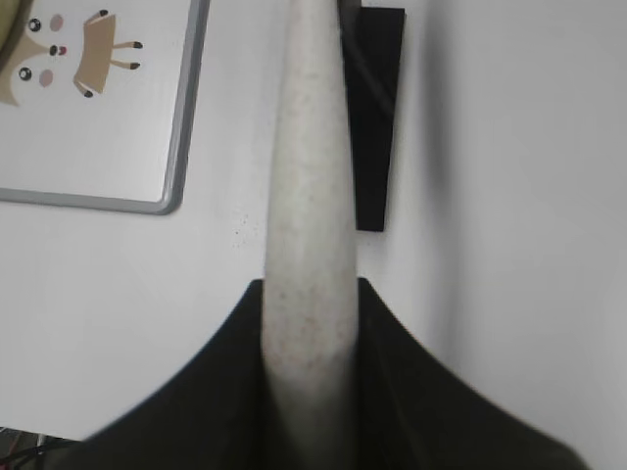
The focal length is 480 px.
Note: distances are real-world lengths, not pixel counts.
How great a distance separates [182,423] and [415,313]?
0.257 metres

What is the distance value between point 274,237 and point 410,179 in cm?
23.8

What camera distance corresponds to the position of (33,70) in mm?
351

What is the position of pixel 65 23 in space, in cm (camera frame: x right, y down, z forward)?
(-18.2, -14.1, 35.2)

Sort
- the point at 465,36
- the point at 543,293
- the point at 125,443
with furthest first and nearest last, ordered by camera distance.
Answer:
the point at 465,36, the point at 543,293, the point at 125,443

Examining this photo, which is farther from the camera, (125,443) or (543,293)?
(543,293)

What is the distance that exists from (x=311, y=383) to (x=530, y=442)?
0.121 ft

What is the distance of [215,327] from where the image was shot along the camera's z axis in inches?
12.57

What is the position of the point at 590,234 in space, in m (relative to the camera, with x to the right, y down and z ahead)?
(0.169, 0.011, 0.298)

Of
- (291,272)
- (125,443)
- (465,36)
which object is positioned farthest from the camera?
(465,36)

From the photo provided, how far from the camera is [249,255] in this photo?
322 mm

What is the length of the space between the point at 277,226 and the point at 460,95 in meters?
0.264

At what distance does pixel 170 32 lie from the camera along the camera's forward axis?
1.119 ft

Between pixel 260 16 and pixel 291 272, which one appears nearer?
pixel 291 272

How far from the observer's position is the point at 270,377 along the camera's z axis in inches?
3.39

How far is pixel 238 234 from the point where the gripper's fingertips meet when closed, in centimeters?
21.0

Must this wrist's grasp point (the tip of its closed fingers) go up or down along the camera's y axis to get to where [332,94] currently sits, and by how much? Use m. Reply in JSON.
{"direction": "up", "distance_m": 0.050}

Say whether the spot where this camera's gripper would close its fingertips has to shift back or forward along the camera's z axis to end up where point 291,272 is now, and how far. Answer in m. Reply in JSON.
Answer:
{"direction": "back", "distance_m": 0.036}

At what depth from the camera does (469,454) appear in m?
0.056

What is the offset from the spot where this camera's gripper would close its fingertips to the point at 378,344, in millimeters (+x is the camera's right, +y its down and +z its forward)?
(12, -3, -35)

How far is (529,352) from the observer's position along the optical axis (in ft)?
0.968

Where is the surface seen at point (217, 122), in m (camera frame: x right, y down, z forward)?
(-0.068, -0.066, 0.336)

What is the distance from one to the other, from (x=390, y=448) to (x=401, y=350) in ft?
0.075

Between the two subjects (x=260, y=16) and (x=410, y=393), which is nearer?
(x=410, y=393)

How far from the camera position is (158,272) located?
0.328 metres

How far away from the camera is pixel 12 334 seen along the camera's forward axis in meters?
0.334

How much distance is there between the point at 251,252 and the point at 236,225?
0.068 ft
